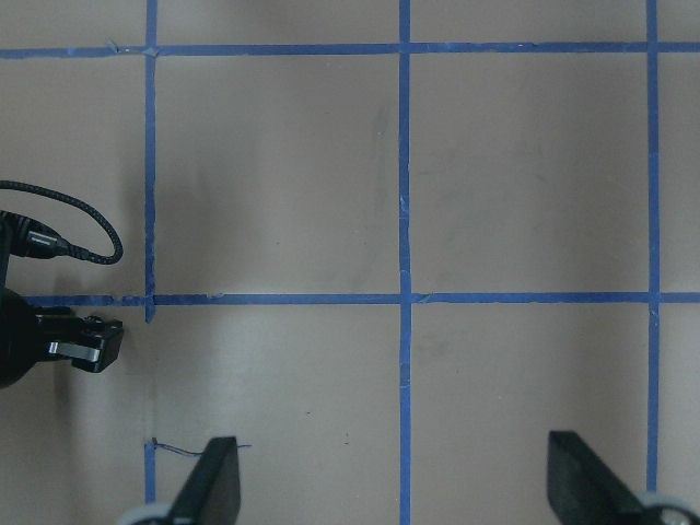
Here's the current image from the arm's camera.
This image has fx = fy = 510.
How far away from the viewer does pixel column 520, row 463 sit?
488 millimeters
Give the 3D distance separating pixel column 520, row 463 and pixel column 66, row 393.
444 millimeters
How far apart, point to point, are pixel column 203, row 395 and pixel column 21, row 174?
277 millimeters
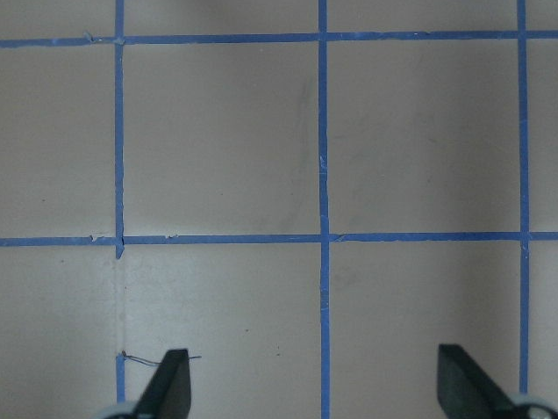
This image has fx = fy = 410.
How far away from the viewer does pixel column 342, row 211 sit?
487 millimeters
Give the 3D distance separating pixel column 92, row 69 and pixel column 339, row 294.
400 millimeters
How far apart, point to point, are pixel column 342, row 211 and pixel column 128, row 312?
284 millimeters
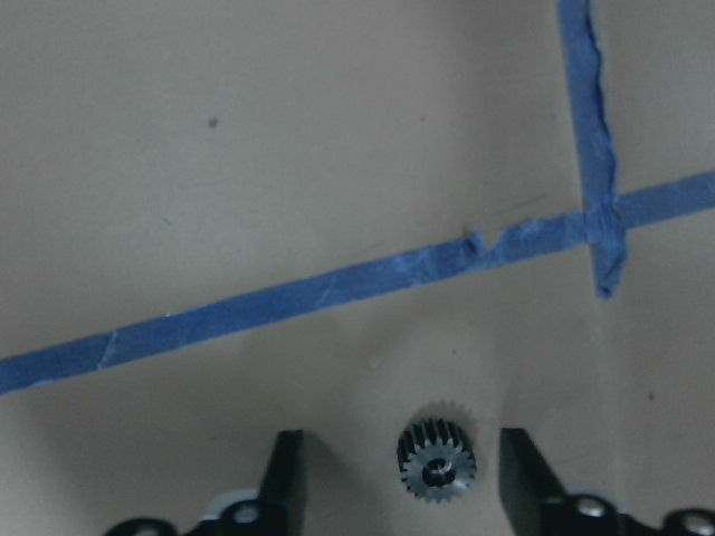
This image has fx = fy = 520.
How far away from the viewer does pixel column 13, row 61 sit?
124 millimeters
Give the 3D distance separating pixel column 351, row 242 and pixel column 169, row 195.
49 millimeters
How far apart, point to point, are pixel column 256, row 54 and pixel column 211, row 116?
19 millimeters
